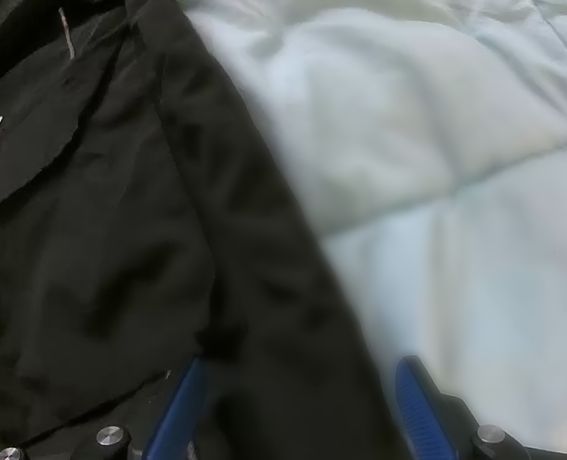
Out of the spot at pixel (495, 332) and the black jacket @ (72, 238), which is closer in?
spot at pixel (495, 332)
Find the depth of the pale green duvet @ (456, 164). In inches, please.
6.0
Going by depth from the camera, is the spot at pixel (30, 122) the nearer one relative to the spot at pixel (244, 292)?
No.
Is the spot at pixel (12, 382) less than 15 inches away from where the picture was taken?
Yes.
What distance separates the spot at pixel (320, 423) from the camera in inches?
4.3
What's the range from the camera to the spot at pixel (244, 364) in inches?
4.9
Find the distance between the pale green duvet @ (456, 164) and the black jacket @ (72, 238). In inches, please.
7.4
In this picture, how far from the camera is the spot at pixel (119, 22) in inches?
7.1
